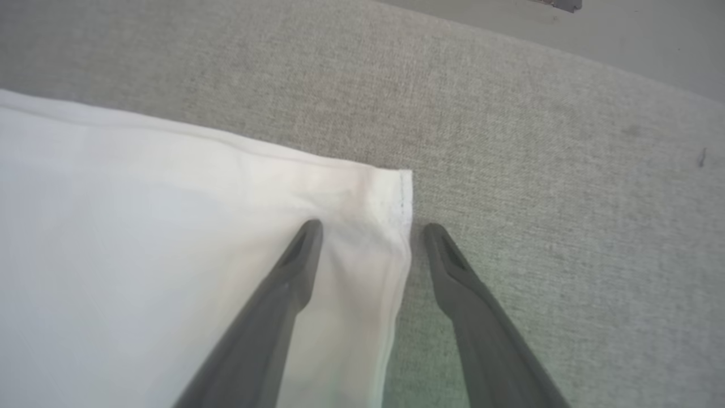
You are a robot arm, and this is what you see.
nearer item, the spot at column 541, row 24 vs the spot at column 547, row 66 - the spot at column 547, row 66
direct distance the spot at column 630, row 386–the spot at column 674, row 139 - 10.8 centimeters
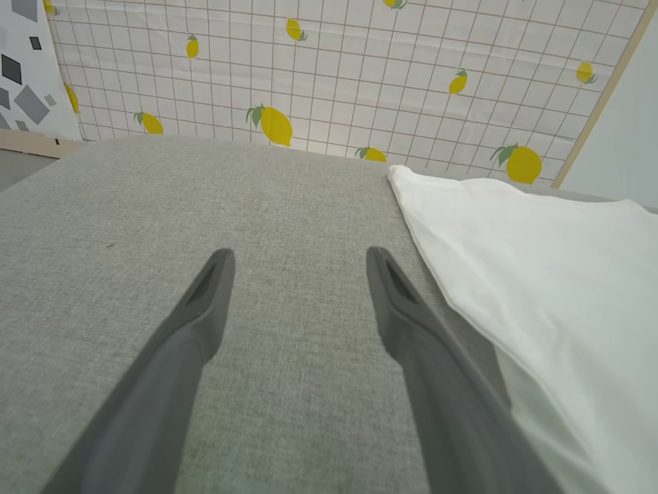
nearer item, the white garment seen at column 568, row 288 vs the lemon-print grid panel seen at column 329, row 69 - the white garment
direct distance the white garment seen at column 568, row 288–the lemon-print grid panel seen at column 329, row 69 - 68.3 centimeters
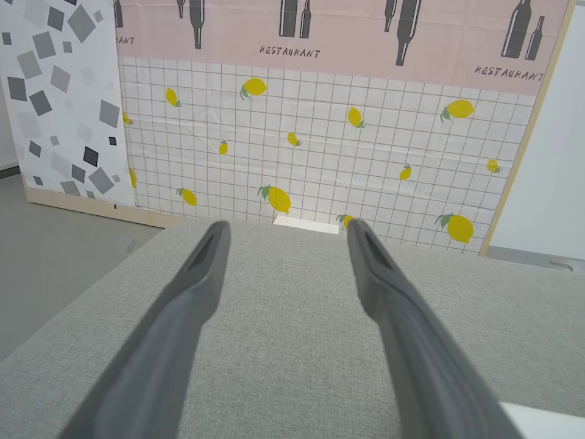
nearer item, the spot at column 487, row 117 vs the spot at column 506, row 385 - the spot at column 506, row 385
direct distance the backdrop seen at column 314, row 152–the spot at column 80, row 316 - 77.4 centimeters
